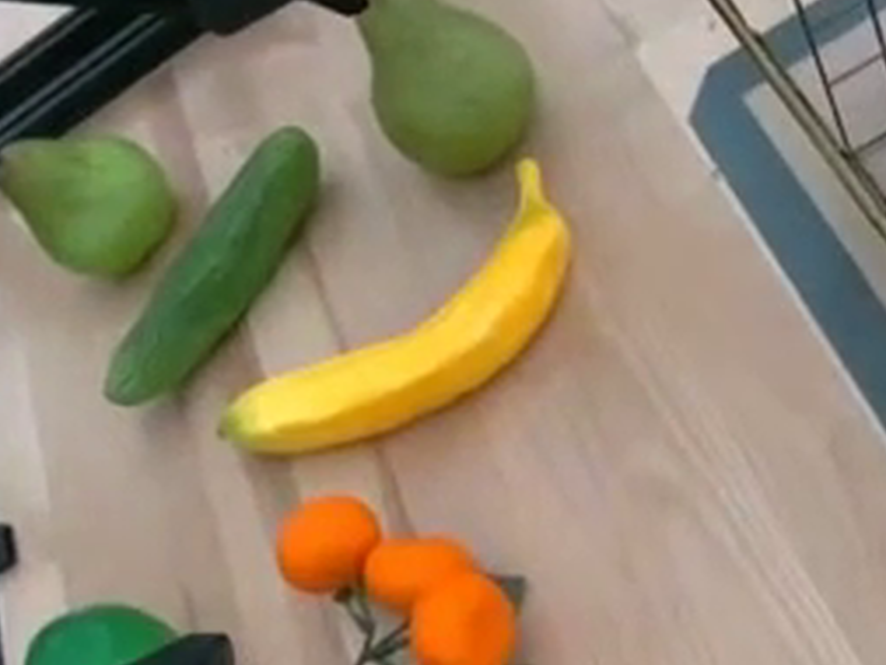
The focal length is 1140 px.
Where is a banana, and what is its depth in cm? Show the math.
Pixel: (393, 383)
Edge pixels: (286, 453), (565, 220)
Span in the image = sqrt((565 - 286)**2 + (453 - 220)**2) = 363 px
Actual span ~ 16.4 cm
Depth = focal length * actual span / span in the image = 1140 * 16.4 / 363 = 51.5 cm
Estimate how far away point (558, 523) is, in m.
0.468
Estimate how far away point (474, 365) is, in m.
0.489
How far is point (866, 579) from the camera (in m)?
0.409
